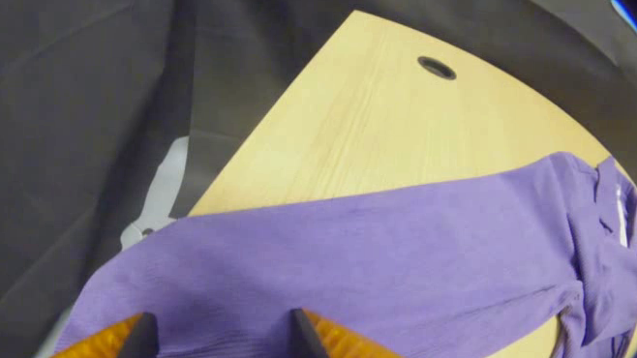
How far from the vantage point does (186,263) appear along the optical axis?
152 millimetres

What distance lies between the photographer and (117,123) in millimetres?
557

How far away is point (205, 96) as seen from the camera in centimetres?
83.4

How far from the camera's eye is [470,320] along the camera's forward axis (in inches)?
6.69

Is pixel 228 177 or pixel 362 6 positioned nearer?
pixel 228 177

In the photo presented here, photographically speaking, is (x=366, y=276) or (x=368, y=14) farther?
(x=368, y=14)

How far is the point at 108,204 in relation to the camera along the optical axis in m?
0.616

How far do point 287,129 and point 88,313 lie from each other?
220 mm

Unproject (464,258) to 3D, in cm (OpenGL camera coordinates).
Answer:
(11.1, -6.1, -20.4)

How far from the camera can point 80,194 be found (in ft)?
1.691

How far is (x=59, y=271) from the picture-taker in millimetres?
496

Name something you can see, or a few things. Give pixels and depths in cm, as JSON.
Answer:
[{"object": "sleeve", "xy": [341, 277], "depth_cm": 17.4}]

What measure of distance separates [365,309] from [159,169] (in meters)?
0.795

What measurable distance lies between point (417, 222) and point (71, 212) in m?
0.655

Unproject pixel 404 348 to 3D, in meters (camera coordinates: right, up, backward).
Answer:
(0.058, -0.106, -0.150)

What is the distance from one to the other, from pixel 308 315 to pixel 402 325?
0.064 meters

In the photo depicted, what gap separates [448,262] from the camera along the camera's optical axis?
198 mm

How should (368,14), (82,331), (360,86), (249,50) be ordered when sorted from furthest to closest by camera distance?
(249,50) > (368,14) > (360,86) > (82,331)
